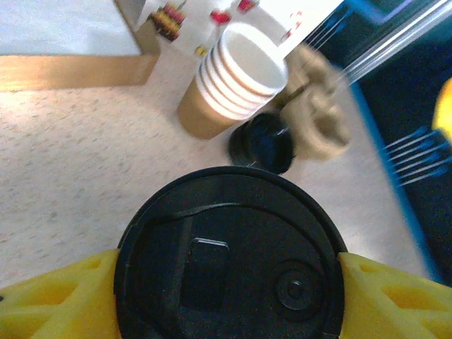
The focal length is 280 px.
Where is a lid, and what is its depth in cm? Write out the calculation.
Location: (226, 260)
Opposite edges: (119, 252), (337, 252)
Apparent size = 337 - 119 = 218 px
Real size ≈ 7.0 cm
Depth = focal length × real size / apparent size = 280 × 7.0 / 218 = 9.0 cm
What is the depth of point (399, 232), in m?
0.606
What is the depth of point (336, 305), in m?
0.084
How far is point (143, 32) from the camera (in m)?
0.359
